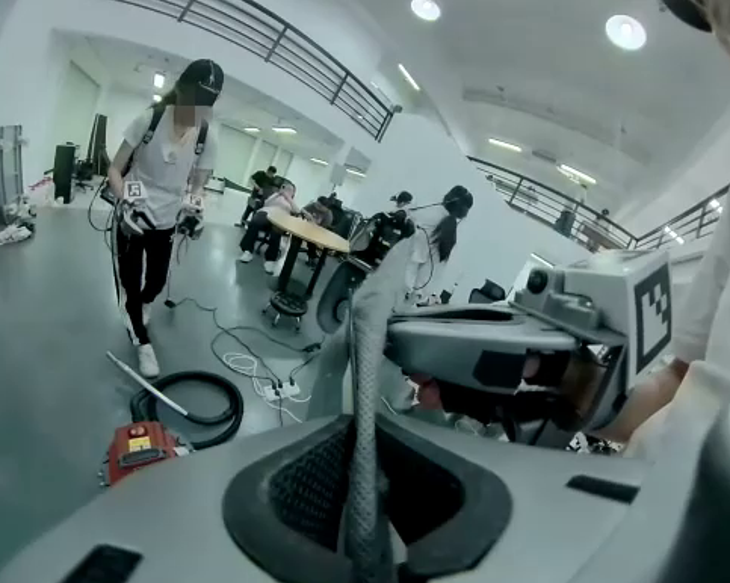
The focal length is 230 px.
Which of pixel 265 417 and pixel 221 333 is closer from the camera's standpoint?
pixel 265 417

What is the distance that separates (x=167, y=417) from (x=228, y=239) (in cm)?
314.1

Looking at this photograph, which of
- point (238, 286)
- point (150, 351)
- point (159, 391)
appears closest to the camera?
point (159, 391)

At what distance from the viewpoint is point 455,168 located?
12.974 ft

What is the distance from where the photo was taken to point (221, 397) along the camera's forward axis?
3.455 ft

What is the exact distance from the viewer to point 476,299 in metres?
2.568

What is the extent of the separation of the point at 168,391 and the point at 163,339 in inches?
17.82

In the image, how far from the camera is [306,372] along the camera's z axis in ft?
5.147

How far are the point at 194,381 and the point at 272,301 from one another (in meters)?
0.920

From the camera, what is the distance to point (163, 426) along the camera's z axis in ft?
1.667

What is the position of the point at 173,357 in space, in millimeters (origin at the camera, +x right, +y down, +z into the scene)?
(-1166, 385, 1100)

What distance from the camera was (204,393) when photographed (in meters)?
1.022

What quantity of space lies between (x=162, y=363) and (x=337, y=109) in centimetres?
510.3

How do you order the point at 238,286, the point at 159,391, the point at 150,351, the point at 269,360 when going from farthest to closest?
the point at 238,286, the point at 269,360, the point at 150,351, the point at 159,391

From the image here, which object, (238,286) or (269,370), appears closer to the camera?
(269,370)

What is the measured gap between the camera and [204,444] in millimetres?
772

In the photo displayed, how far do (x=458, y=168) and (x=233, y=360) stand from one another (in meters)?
4.640

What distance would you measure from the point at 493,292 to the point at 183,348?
118.24 inches

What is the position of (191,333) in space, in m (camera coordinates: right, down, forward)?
(-1.218, 0.277, 1.345)

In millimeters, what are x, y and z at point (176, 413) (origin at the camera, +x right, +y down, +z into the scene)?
(-928, 586, 829)

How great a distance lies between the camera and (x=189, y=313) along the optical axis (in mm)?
1500

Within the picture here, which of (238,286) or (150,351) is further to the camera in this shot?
(238,286)

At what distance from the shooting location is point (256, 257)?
3.084m
